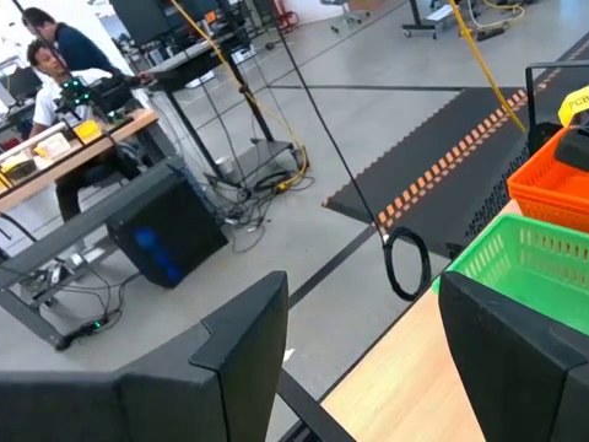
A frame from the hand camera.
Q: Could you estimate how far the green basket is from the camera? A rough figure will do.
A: ~1ft
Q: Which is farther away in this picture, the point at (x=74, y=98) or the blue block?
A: The camera can't see the blue block from here.
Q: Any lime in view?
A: No
